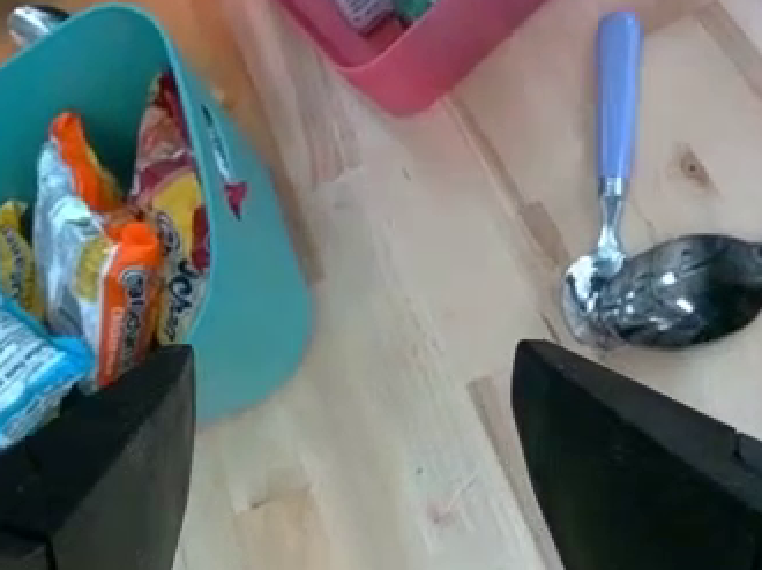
Would moving right or moving left take the gripper away from the packets located at [77, 243]? right
gripper needs to avoid the blue-handled spoon located at [615, 100] — move left or right? left
In this photo, which way must the packets located at [77, 243] travel vertically to reach the blue-handled spoon located at [615, 100]: up or down? up
